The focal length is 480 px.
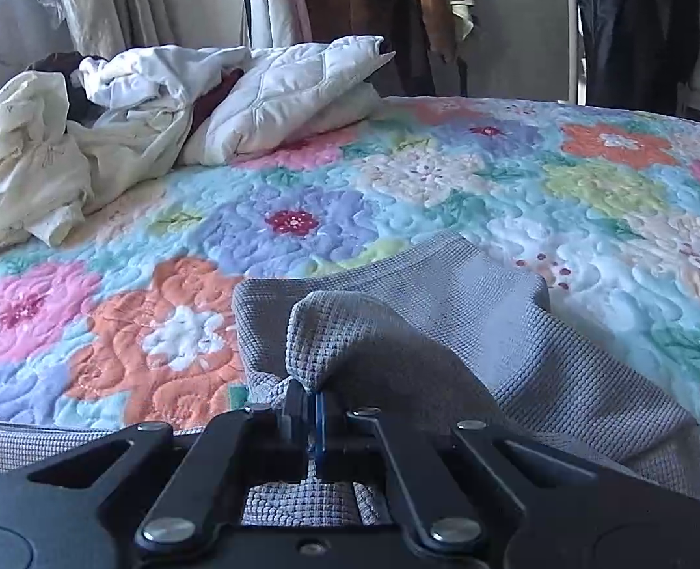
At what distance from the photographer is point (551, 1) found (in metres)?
1.06

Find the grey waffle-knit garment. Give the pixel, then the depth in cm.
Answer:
(447, 323), 27.5 cm

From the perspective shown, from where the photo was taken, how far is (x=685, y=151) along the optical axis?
0.53m

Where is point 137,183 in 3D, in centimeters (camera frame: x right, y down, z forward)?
(-26.5, -12.8, 56.1)

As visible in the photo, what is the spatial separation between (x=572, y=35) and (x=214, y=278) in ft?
3.34

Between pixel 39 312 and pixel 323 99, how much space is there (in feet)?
1.36

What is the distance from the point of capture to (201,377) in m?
0.27

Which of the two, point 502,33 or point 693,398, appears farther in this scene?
point 502,33

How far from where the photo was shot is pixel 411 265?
0.33 m

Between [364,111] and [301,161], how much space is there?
0.516 ft

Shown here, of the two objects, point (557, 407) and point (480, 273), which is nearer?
point (557, 407)

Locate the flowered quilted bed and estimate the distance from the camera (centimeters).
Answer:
(609, 193), 42.7 centimeters

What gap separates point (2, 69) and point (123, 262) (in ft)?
3.97

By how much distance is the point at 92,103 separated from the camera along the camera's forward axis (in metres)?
0.62

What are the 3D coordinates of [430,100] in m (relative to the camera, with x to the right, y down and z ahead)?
(0.136, -0.301, 0.756)

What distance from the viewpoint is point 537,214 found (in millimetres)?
403

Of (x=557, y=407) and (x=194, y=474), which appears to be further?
(x=557, y=407)

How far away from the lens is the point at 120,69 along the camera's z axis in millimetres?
592

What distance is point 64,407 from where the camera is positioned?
24.5 centimetres
